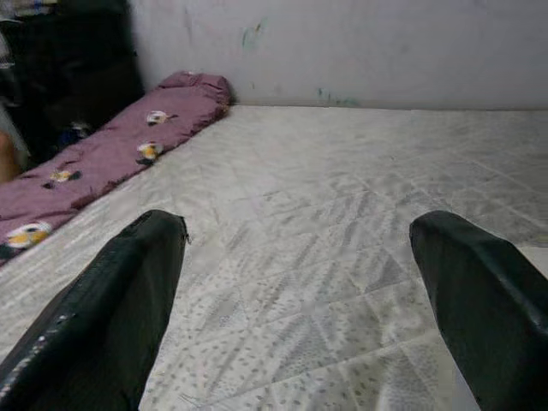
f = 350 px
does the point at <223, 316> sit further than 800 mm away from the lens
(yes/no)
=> no
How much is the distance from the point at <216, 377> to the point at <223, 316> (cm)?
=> 10.5 cm
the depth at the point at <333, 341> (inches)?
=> 20.2 in
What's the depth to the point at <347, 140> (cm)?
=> 106.4 cm
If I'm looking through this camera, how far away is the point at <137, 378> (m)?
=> 0.072 m
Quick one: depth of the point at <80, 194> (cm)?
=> 100.3 cm
